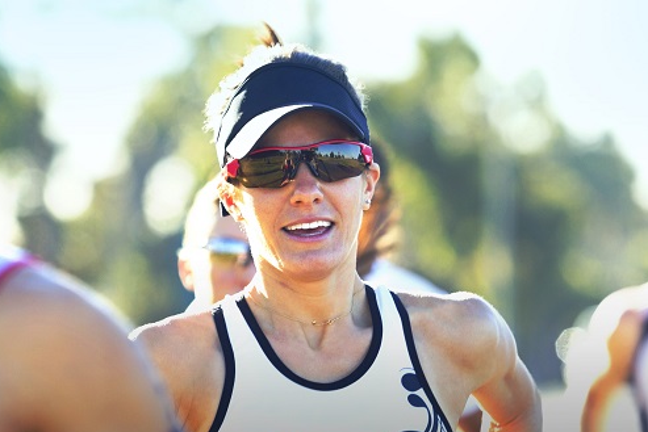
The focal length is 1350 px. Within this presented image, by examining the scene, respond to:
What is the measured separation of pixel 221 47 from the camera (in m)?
40.3

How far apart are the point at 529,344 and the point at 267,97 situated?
4337 cm

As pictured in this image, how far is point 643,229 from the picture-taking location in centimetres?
6405

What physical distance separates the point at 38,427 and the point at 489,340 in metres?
2.06

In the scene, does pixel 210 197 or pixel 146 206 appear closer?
pixel 210 197

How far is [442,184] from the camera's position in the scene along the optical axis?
152 ft

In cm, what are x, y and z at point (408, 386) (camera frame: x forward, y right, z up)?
(366, 23, -46)

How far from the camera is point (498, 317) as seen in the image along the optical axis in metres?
4.11

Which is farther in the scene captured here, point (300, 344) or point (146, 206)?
point (146, 206)

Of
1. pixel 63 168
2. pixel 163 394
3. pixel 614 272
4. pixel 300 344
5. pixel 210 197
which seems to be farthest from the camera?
pixel 614 272

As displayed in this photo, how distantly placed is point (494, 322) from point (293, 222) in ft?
2.38

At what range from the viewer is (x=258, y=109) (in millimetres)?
3792

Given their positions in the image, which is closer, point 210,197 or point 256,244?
point 256,244

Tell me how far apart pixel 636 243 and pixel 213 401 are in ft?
201

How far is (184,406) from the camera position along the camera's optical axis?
138 inches

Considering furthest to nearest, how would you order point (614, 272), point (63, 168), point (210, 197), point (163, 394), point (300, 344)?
point (614, 272) > point (63, 168) > point (210, 197) > point (300, 344) > point (163, 394)

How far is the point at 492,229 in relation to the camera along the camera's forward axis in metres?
43.2

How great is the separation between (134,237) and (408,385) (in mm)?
37636

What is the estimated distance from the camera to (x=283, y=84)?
3.81 meters

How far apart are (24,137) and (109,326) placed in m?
36.5

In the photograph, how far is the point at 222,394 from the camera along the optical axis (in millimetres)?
3520

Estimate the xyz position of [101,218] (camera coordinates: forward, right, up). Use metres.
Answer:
(41.16, -6.74, -0.08)

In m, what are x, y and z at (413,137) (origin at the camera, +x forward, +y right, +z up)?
(46.57, 3.08, 2.72)
